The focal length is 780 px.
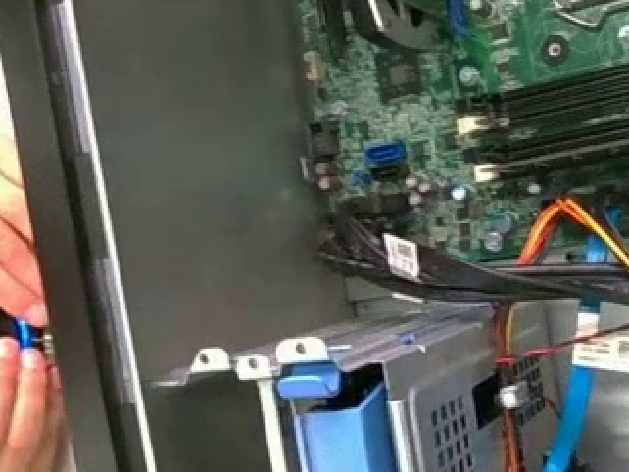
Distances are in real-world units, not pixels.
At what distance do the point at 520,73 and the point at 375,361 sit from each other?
0.16m

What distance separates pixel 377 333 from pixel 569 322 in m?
0.12

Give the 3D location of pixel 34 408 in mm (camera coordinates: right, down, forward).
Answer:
(-165, 103, 483)

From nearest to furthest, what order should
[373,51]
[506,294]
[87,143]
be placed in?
[87,143] → [506,294] → [373,51]

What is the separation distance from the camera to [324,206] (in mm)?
376

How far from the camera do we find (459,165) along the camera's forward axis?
0.34 m

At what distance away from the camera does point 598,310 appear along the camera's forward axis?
26.9 centimetres

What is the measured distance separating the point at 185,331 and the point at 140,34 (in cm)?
10.3

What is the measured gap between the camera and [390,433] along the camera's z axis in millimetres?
219

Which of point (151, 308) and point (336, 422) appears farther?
point (151, 308)

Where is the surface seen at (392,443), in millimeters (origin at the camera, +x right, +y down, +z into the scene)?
(22, 60, 219)

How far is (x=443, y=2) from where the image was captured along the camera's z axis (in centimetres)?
32.1

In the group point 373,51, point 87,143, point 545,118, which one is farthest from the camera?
point 373,51

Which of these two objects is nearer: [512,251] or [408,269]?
[408,269]

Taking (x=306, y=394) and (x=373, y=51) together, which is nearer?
(x=306, y=394)

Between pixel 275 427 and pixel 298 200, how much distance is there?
148 millimetres

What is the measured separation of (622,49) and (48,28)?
20.5 cm

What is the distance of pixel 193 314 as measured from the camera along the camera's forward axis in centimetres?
28.1

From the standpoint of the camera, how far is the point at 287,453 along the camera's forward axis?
0.755 feet

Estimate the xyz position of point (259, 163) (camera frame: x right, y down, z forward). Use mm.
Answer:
(-22, -30, 339)

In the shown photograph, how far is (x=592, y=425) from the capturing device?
32.8cm

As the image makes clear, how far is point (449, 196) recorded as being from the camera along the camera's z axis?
341mm

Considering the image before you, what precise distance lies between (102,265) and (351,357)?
0.271 ft
